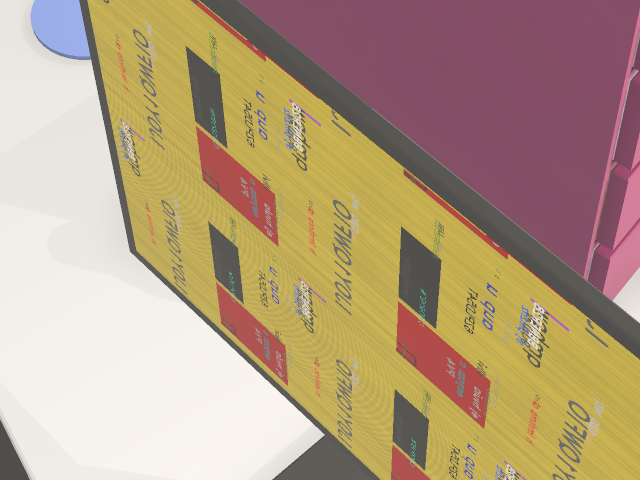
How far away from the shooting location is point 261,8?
107.4 centimetres

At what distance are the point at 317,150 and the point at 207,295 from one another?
257 millimetres

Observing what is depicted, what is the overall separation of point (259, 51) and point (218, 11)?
0.028m

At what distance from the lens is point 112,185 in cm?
116.9

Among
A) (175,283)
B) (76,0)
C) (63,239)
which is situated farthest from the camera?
(76,0)

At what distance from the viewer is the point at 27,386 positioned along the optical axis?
107.8 cm

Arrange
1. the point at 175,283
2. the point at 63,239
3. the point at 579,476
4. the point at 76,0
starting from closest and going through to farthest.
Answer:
the point at 579,476, the point at 175,283, the point at 63,239, the point at 76,0

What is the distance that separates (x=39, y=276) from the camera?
1.126 m

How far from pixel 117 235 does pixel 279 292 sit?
295mm

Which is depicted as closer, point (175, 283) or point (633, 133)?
point (633, 133)

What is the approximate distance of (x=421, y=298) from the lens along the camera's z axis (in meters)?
0.743

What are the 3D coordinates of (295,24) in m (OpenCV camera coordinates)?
(-0.016, -0.139, 1.061)

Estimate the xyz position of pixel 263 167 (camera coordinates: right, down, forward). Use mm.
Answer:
(-27, -35, 792)

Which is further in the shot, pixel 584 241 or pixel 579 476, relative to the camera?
pixel 584 241

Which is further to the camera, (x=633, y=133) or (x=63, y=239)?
(x=63, y=239)

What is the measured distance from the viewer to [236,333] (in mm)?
972

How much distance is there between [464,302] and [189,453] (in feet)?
1.254

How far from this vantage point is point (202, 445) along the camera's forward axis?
1.051 meters

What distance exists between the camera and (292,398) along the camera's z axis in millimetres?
967

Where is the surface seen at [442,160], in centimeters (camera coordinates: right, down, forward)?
(7.9, -5.1, 105.9)

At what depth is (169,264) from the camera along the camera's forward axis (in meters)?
0.990

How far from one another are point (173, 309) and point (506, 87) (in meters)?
0.290

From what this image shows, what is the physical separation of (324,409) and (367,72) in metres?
0.233
